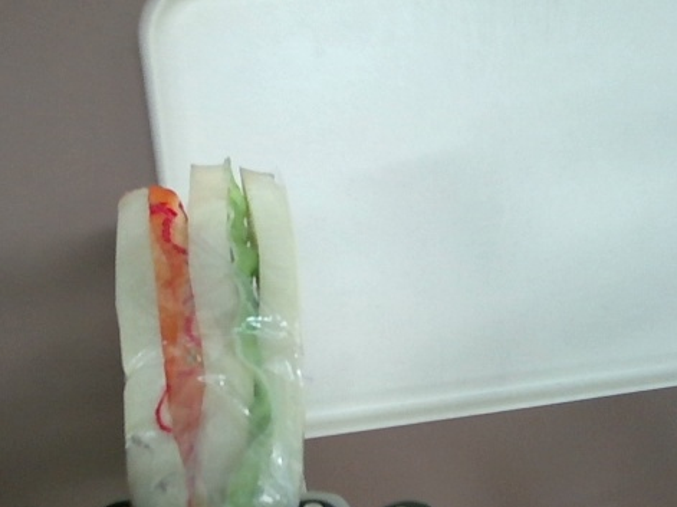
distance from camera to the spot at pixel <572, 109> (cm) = 34.5
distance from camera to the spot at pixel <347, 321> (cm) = 34.0
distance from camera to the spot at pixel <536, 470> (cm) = 38.0
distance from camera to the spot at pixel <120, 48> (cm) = 29.7
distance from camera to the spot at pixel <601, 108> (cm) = 34.8
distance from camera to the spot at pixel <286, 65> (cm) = 31.2
